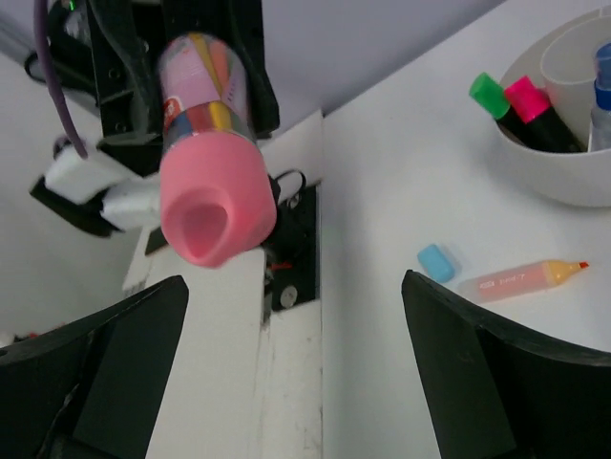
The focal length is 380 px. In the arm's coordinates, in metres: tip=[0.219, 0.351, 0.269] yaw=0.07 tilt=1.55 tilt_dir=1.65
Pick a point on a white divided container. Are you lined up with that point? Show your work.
White divided container: at (576, 179)
Where the gripper would land if lowered straight down: (477, 407)
Gap right in the picture ≈ 0.130 m
Gap up in the picture ≈ 0.124 m
Picture right, in the arm's axes = (cos(yaw), sin(yaw)) = (cos(0.07), sin(0.07)) = (0.998, 0.070)
Picture up, in the arm's axes = (-sin(yaw), cos(yaw)) = (-0.070, 0.998)
Move = gap right * picture right + gap up * picture up = 0.130 * (0.998, 0.070) + 0.124 * (-0.070, 0.998) = (0.121, 0.133) m
Target = tip + move = (0.219, 0.351) + (0.121, 0.133) = (0.340, 0.484) m
Length of the move = sqrt(0.121^2 + 0.133^2) = 0.180 m
Lined up (within 0.02 m)? 0.180 >= 0.02, so no
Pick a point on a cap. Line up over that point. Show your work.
Cap: at (487, 91)
Where the gripper would land if lowered straight down: (477, 407)
Gap right in the picture ≈ 0.101 m
Gap up in the picture ≈ 0.184 m
Picture right, in the arm's axes = (cos(yaw), sin(yaw)) = (cos(0.07), sin(0.07)) = (0.998, 0.070)
Picture up, in the arm's axes = (-sin(yaw), cos(yaw)) = (-0.070, 0.998)
Move = gap right * picture right + gap up * picture up = 0.101 * (0.998, 0.070) + 0.184 * (-0.070, 0.998) = (0.088, 0.191) m
Target = tip + move = (0.219, 0.351) + (0.088, 0.191) = (0.307, 0.542) m
Length of the move = sqrt(0.088^2 + 0.191^2) = 0.210 m
Lined up to begin with (within 0.02 m)? 0.210 >= 0.02, so no
